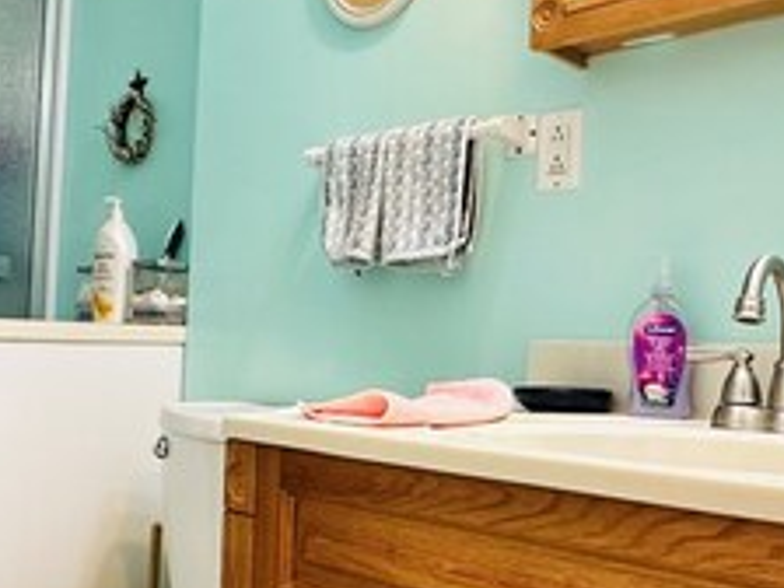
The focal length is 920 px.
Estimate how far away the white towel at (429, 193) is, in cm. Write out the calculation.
Edge pixels: (441, 119), (437, 266)
Real size: about 22.4 cm
Size in the image = sqrt((441 - 437)^2 + (266 - 119)^2) = 147 px
Depth = focal length * real size / size in the image = 920 * 22.4 / 147 = 140.2 cm
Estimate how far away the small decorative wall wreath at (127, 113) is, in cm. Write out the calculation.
Edge pixels: (132, 73), (132, 168)
Real size: about 23.1 cm
Size in the image = 168 - 73 = 95 px
Depth = focal length * real size / size in the image = 920 * 23.1 / 95 = 223.7 cm
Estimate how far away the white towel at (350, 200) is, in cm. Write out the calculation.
Edge pixels: (351, 135), (349, 267)
Real size: about 21.9 cm
Size in the image = sqrt((351 - 349)^2 + (267 - 135)^2) = 132 px
Depth = focal length * real size / size in the image = 920 * 21.9 / 132 = 152.6 cm
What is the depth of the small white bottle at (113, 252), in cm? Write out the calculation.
Edge pixels: (121, 199), (108, 323)
Real size: about 26.5 cm
Size in the image = sqrt((121 - 108)^2 + (323 - 199)^2) = 125 px
Depth = focal length * real size / size in the image = 920 * 26.5 / 125 = 195.0 cm
